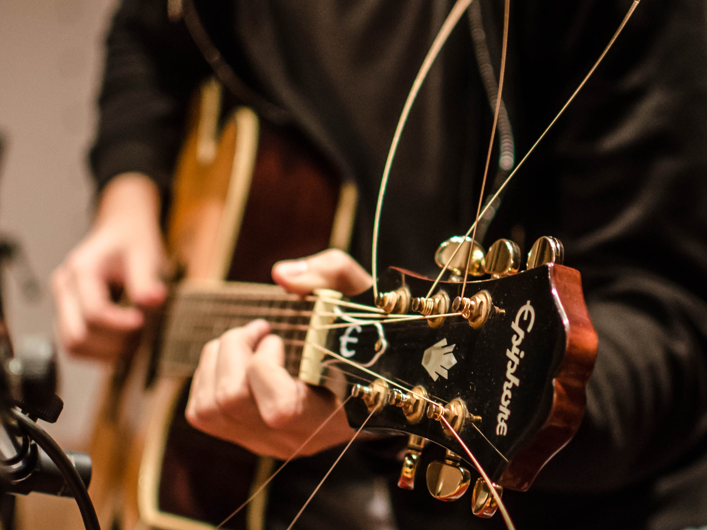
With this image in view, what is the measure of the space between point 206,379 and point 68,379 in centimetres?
131

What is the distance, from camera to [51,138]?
212 cm

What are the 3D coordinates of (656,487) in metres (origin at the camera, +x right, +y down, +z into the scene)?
(0.25, 0.18, 0.63)

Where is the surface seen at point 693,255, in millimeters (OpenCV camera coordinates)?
(260, -8, 593)

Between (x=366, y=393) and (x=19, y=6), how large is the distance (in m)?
1.97

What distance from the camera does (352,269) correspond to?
0.48 m

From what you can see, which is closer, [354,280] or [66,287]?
[354,280]

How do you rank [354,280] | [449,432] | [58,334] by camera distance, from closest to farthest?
[449,432]
[354,280]
[58,334]

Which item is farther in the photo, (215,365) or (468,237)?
(215,365)

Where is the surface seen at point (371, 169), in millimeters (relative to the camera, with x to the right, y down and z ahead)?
(17, -88, 740)

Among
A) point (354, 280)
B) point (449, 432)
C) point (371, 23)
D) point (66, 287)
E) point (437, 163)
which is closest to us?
point (449, 432)

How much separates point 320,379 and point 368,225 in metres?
0.20

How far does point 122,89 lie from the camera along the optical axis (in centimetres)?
116

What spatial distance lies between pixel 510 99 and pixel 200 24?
0.46m

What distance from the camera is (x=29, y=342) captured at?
405 mm

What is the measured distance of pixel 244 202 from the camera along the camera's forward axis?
0.79m

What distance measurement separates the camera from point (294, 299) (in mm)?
495

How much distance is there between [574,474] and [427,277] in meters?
0.18

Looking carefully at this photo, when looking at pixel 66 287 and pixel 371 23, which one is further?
pixel 66 287

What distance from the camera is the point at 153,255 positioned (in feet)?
2.95

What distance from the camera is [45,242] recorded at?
2.14 meters

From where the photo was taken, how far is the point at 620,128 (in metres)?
0.61

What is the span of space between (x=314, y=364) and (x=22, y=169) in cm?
185
